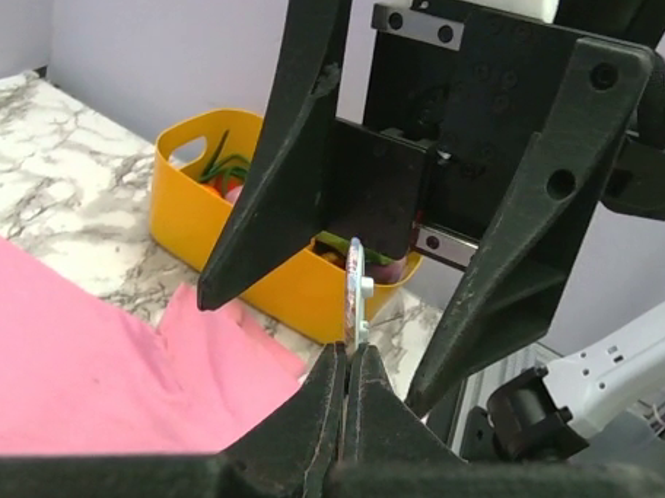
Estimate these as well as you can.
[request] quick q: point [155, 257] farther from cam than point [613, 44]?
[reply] Yes.
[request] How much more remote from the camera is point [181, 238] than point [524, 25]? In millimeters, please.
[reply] 465
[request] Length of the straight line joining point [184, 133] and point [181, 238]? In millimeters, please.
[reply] 127
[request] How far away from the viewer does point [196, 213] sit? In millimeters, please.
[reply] 610
